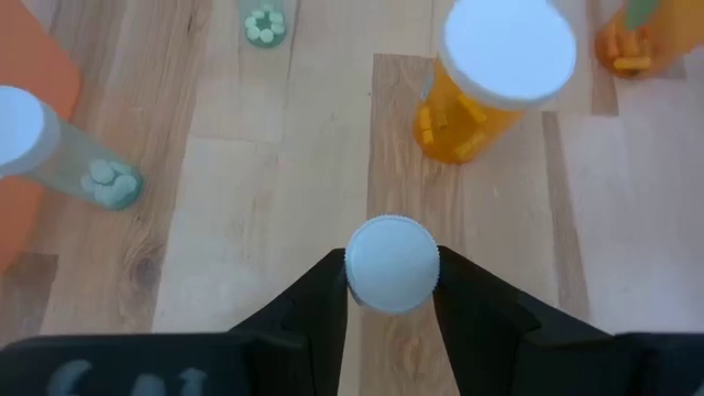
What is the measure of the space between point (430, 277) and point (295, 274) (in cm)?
8.1

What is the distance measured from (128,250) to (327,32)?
0.14 metres

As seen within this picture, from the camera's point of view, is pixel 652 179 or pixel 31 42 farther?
pixel 652 179

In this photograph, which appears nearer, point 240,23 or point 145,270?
point 145,270

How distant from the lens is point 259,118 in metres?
0.18

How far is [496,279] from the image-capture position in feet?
0.26

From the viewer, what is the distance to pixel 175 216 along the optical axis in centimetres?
16.1

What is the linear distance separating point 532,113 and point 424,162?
6.6 centimetres

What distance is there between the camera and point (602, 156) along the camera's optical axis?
0.18 m

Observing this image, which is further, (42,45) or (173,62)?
(173,62)

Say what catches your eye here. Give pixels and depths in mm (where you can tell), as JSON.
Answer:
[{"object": "clear bottle", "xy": [66, 165]}, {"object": "amber bottle", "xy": [484, 88], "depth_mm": 110}]

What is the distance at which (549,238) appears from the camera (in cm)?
16.9

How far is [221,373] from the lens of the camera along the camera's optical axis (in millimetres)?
36

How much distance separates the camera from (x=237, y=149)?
17.1 cm

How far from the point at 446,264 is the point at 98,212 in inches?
6.11

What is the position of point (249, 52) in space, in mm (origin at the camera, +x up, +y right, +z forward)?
(78, -55, 185)

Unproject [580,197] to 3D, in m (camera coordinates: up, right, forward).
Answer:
(0.002, 0.112, 0.175)

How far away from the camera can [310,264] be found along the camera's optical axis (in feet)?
0.52
